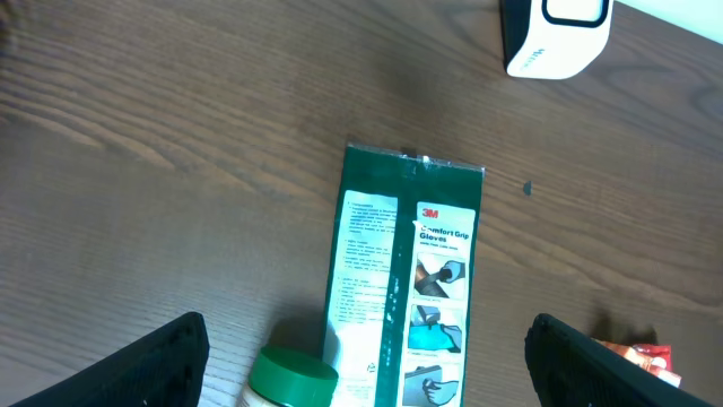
Hey, is the package @ 410,197 more than 0.15 m away from the gripper's fingertips if you measure in a straight line? Reply YES or NO.
YES

in the picture, is the small jar @ 292,379 down or up relative to the package @ 410,197?
down

would the gripper's fingertips end up beyond the small jar @ 292,379 after going 0.048 m forward? Reply YES or NO.
NO

Which side of the small jar @ 292,379 is the package @ 410,197 on in the image, left or right?
right

